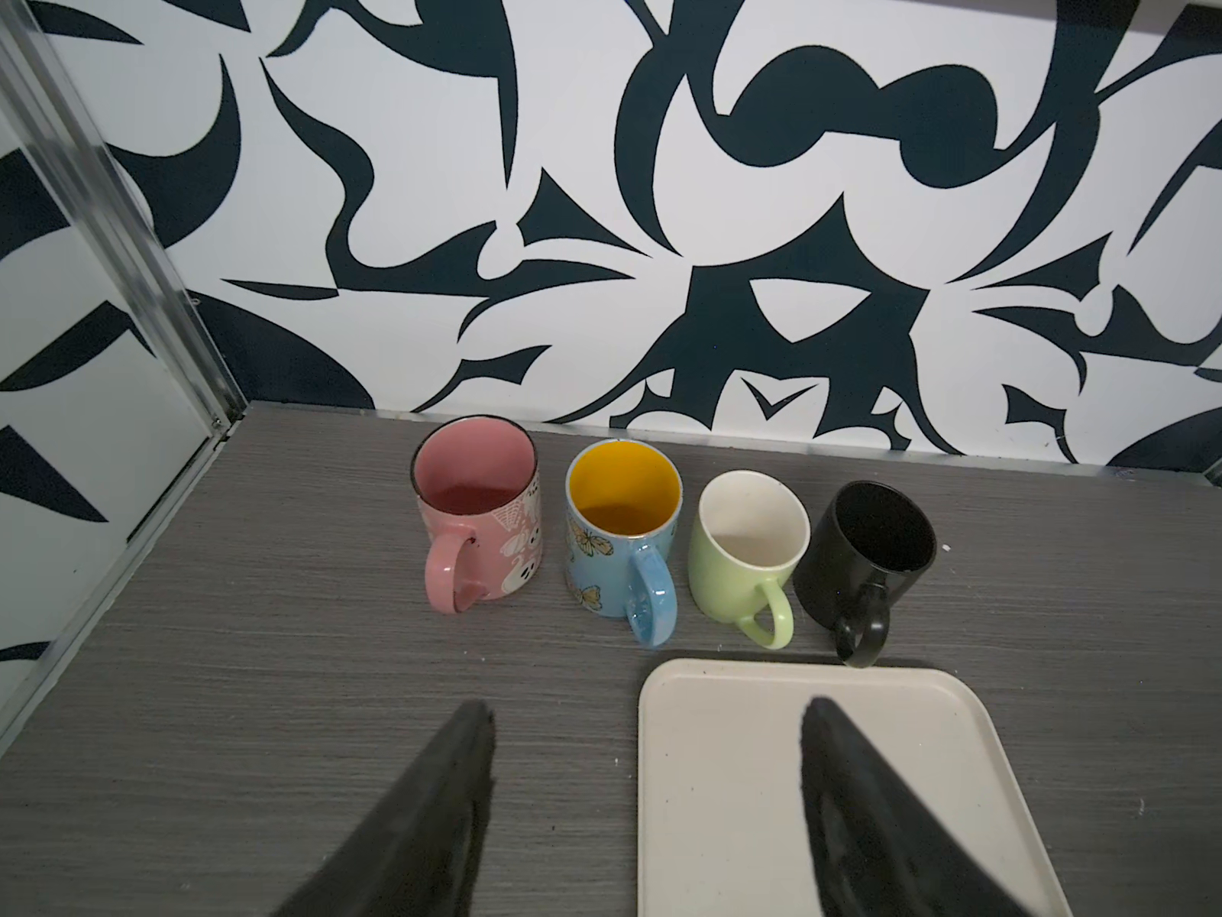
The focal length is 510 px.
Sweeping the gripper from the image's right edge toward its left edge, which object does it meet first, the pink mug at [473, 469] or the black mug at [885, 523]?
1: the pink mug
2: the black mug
2: the black mug
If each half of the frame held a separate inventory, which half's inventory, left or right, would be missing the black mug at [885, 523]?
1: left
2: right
1: left
